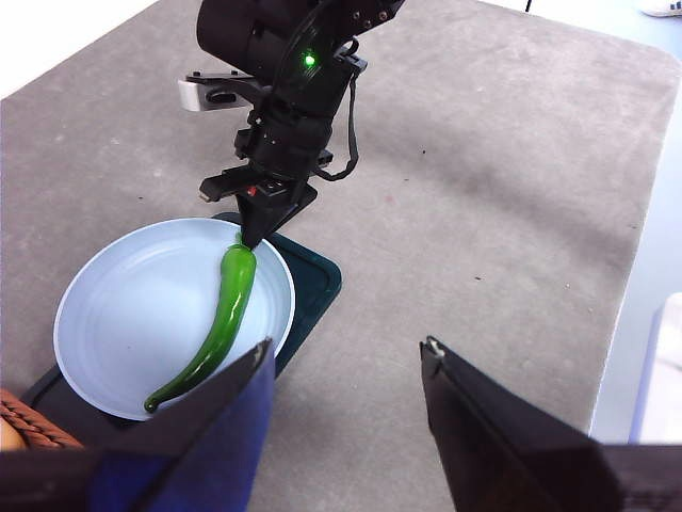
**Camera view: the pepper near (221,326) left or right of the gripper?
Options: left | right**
left

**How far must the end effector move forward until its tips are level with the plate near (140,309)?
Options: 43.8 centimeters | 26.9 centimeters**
26.9 centimeters

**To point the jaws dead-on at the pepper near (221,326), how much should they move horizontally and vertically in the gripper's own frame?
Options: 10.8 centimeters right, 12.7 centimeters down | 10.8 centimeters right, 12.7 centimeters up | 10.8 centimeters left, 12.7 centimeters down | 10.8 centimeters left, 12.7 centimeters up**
10.8 centimeters left, 12.7 centimeters down

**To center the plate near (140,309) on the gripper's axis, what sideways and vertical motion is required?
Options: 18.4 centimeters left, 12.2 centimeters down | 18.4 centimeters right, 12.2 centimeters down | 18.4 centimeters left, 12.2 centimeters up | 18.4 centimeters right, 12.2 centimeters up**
18.4 centimeters left, 12.2 centimeters down

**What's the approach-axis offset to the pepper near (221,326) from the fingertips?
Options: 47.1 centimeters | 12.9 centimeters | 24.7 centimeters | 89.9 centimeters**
24.7 centimeters

